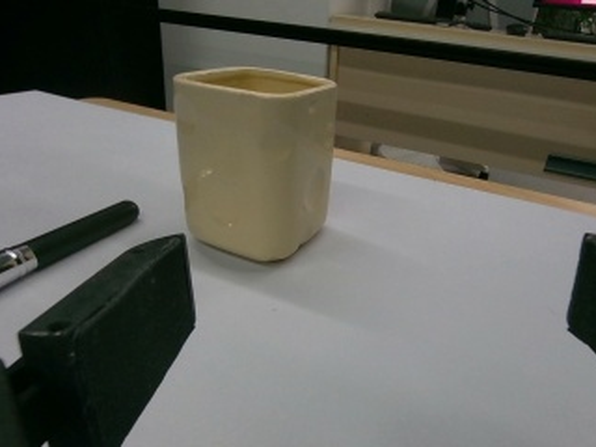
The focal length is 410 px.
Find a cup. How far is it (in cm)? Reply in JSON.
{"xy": [256, 162], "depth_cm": 22.6}
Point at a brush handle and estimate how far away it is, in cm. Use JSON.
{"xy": [43, 246], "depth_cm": 23.9}
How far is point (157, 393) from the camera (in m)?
0.174
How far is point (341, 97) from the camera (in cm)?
150.6
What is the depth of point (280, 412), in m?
0.173
